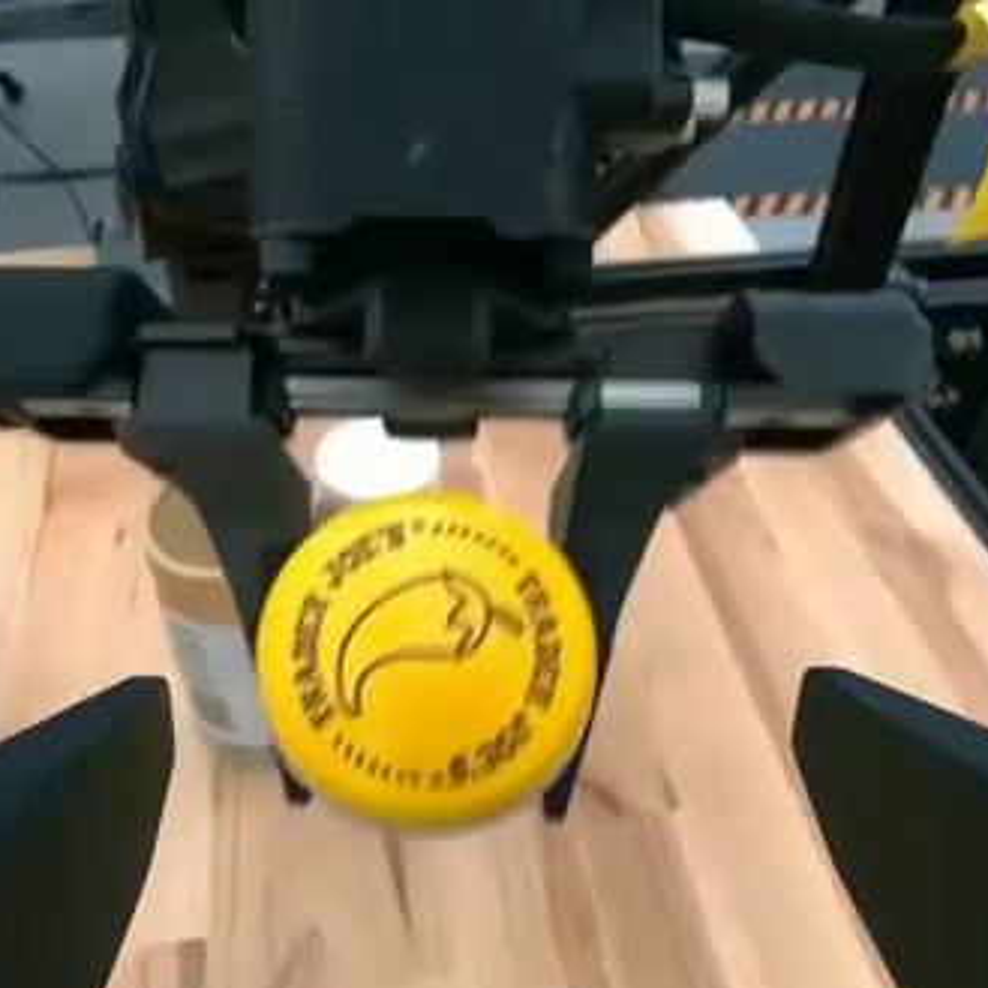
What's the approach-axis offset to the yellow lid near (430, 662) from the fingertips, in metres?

0.025 metres.

